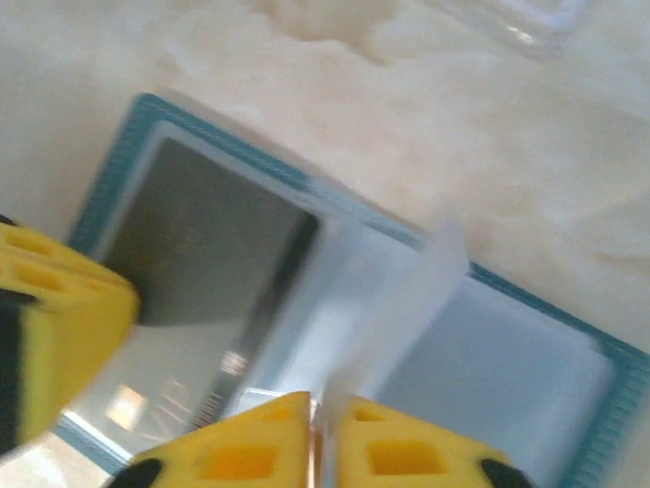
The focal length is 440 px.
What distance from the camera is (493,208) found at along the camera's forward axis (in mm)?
121

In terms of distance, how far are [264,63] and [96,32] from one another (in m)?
0.061

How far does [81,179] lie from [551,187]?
0.469 feet

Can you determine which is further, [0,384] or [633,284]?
[633,284]

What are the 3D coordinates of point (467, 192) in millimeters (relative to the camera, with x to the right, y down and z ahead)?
(40, -14, 122)

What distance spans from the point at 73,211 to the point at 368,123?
0.098 meters

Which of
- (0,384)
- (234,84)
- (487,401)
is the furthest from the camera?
(234,84)

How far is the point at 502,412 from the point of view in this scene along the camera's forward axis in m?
0.111

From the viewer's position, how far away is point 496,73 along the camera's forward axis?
4.92 inches

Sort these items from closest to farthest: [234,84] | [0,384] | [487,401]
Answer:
[0,384], [487,401], [234,84]

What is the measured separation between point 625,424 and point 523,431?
0.99 inches

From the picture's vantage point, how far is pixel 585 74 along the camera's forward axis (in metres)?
0.121

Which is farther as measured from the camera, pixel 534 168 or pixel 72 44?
pixel 72 44

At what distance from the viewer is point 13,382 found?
0.278 feet

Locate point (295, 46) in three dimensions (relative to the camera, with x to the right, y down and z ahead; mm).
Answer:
(-9, -61, 135)

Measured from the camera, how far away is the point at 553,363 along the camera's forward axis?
0.365 feet

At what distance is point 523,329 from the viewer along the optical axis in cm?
11.4

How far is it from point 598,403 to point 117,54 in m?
0.176

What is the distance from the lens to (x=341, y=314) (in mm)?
118

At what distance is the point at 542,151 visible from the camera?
12.1 cm

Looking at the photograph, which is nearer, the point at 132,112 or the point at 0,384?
the point at 0,384

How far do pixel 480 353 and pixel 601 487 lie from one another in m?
0.044

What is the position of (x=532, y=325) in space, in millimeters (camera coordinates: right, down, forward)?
(55, 21, 114)
